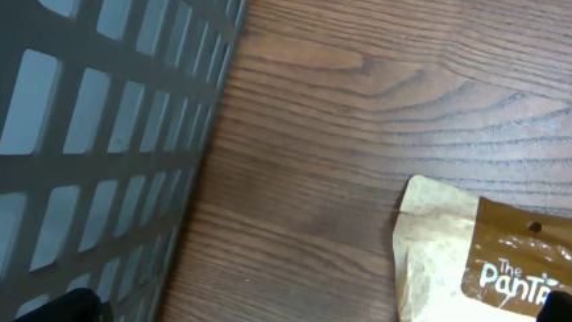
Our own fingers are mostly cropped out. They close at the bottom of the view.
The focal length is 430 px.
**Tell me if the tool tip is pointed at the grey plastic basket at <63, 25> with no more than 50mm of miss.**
No

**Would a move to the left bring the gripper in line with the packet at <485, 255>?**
No

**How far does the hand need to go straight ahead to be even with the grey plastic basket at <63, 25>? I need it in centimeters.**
5.5cm

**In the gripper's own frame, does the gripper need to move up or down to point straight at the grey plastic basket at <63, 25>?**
Up

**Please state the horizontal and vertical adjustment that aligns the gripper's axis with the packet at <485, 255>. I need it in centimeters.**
10.0cm right, then 8.0cm down

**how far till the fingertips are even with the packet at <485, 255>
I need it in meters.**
0.123m

